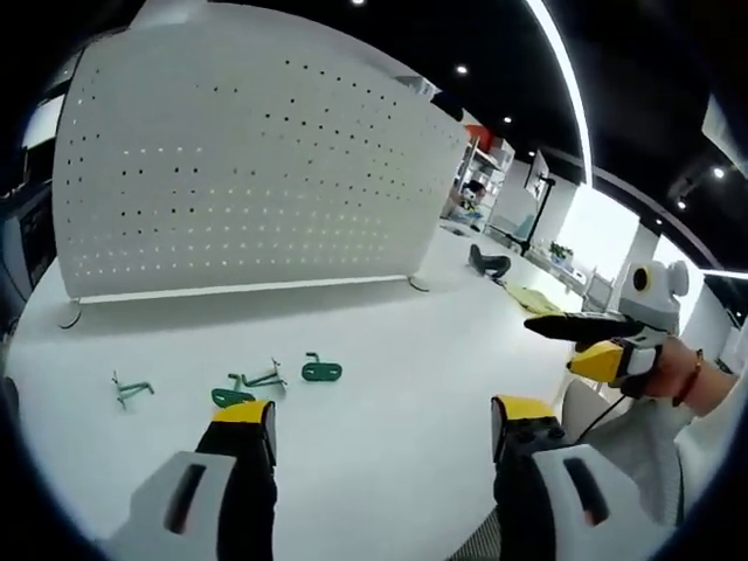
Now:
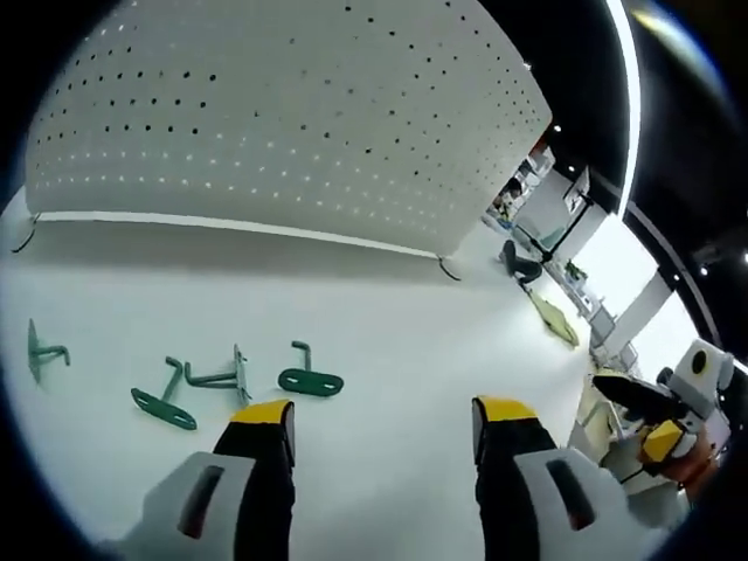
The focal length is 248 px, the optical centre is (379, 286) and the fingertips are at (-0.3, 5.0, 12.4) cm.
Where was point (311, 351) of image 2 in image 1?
[319, 356]
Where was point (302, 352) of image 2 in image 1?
[313, 358]
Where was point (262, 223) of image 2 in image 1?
[256, 283]
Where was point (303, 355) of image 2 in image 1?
[314, 359]
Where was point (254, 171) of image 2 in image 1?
[238, 248]
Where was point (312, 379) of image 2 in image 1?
[322, 368]
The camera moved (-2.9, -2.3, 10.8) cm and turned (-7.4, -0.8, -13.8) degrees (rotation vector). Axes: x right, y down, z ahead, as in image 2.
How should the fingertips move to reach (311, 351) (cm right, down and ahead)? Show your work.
Match in image 1: (319, 356)
Lens distortion: small
With the camera's turn undone = (319, 356) rotated by (7.4, 0.8, 13.8) degrees = (313, 307)
Shift in y = 307 - 351 = -44 px
Pixels from centre = 307 - 286 = 21 px
Depth = (focal length * move down - pixels from centre * move ahead) / shift = (248 * (-2.3) - 21 * 10.8) / (-44) = (-570.4 - 226.8) / (-44) = -797.2 / (-44) = 18.1 cm
Right of the camera: about -5.3 cm
Down from the camera: about 5.1 cm
Offset = (right, down, depth) - fingertips = (-5.3, 5.1, 18.1) - (-0.3, 5.0, 12.4) = (-5.0, 0.1, 5.7) cm
Is that point where the fingertips would close? no
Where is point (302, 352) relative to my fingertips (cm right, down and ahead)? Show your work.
Match in image 1: (313, 358)
Lens distortion: small
With the camera's turn undone = (313, 358) rotated by (7.4, 0.8, 13.8) degrees = (307, 308)
Shift in y = 308 - 352 = -44 px
Pixels from centre = 308 - 286 = 22 px
Depth = (focal length * move down - pixels from centre * move ahead) / shift = (248 * (-2.3) - 22 * 10.8) / (-44) = (-570.4 - 237.6) / (-44) = -808 / (-44) = 18.4 cm
Right of the camera: about -6.1 cm
Down from the camera: about 5.2 cm
Offset = (right, down, depth) - fingertips = (-6.1, 5.2, 18.4) - (-0.3, 5.0, 12.4) = (-5.8, 0.2, 6.0) cm
Is that point where the fingertips would close? no
